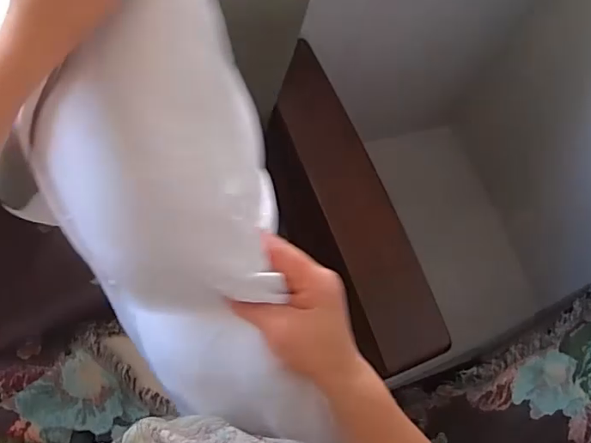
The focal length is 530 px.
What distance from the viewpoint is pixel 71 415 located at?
75.8 cm

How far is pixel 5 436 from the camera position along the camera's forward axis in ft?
2.34

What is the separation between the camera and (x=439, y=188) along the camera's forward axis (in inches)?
59.52

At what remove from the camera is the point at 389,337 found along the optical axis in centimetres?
86.9

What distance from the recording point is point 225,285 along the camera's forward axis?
0.34 m

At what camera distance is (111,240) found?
0.36 meters

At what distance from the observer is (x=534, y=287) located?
1484 millimetres
